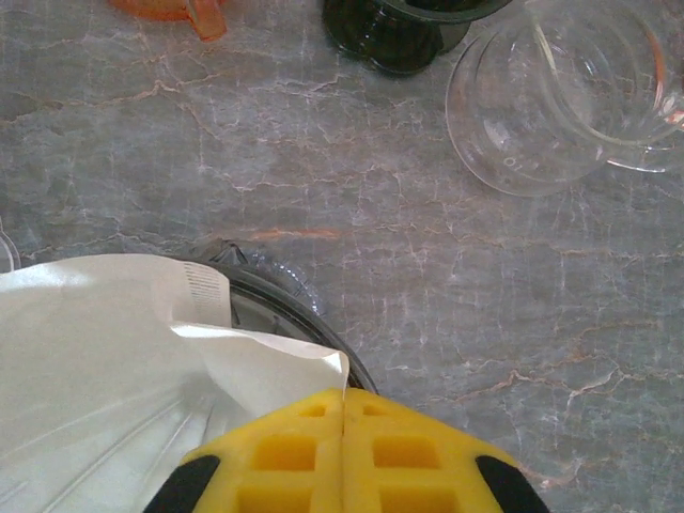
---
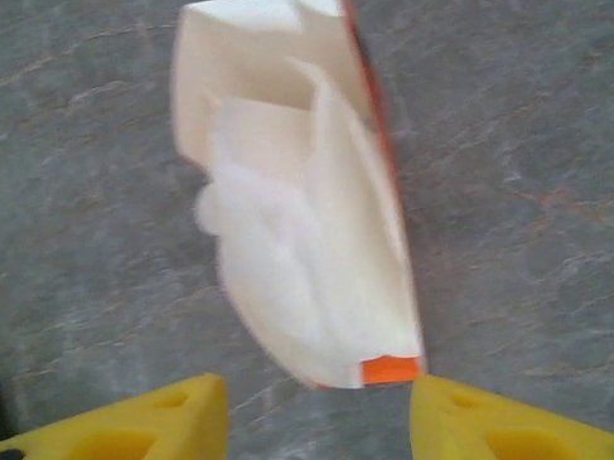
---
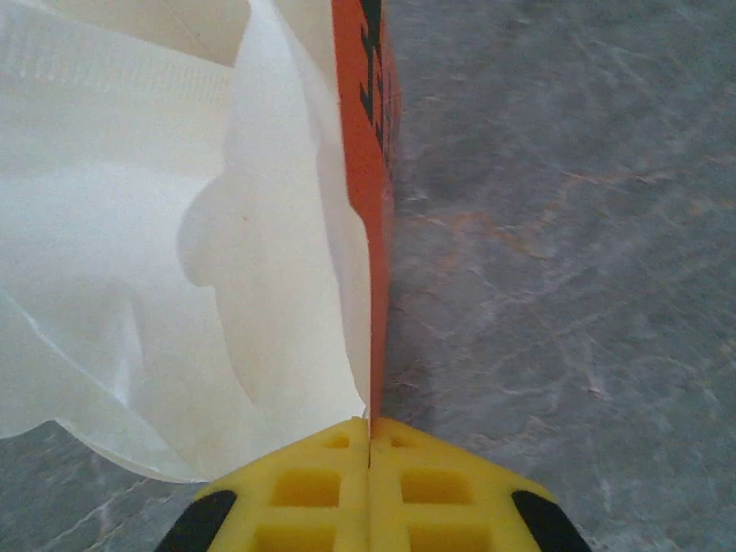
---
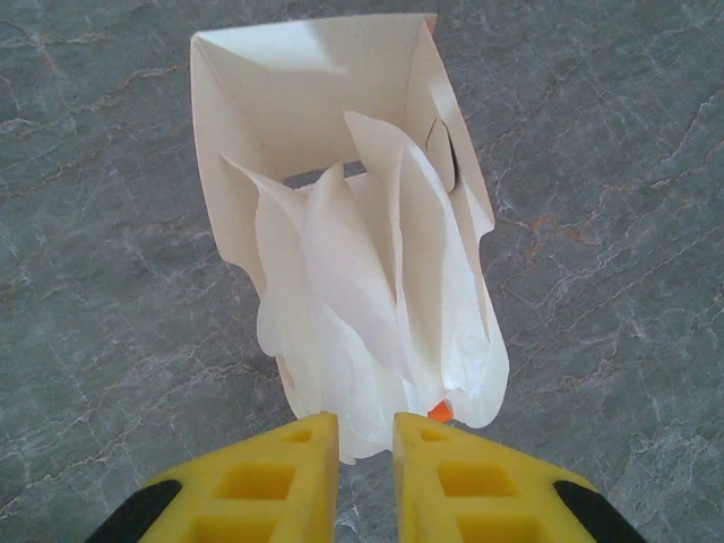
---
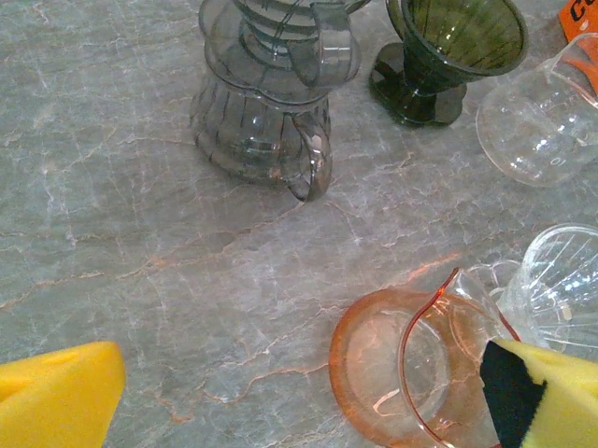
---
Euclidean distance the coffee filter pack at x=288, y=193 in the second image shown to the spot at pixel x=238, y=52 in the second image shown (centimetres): 4.8
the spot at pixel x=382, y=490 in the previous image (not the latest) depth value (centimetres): 20.9
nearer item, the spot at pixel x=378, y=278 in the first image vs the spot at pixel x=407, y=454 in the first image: spot at pixel x=407, y=454 in the first image
